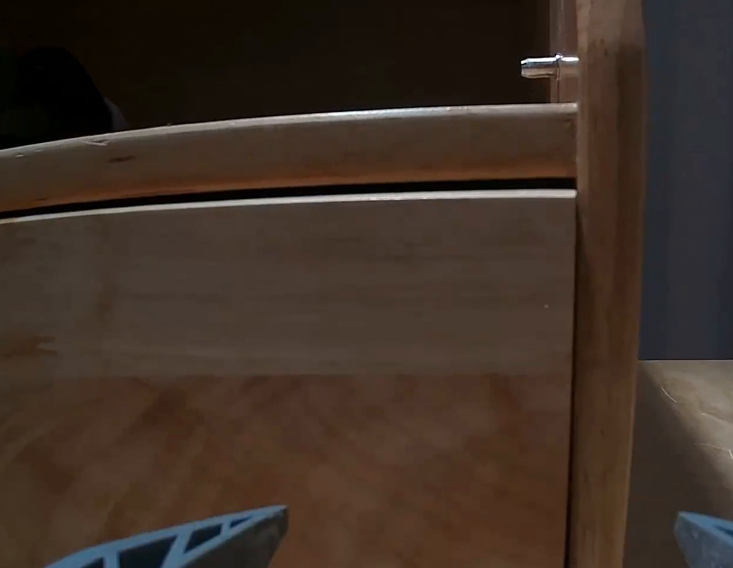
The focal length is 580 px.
- Give the depth of point (x=604, y=224) relative to the camera. Measure in cm.
- about 11.1 cm
- Point (x=602, y=498) from point (x=306, y=381), distance in cm?
- about 7.3 cm
- Is point (x=15, y=474) nearer to the point the photo was taken from than point (x=306, y=381)? Yes or no?
- no
- How far away from the viewer does point (x=602, y=498) sit in cm?
- about 12.0 cm
- Range to point (x=209, y=132) in cm?
- about 12.9 cm
- How far back from the lens is point (x=162, y=142) in cm?
- about 13.2 cm
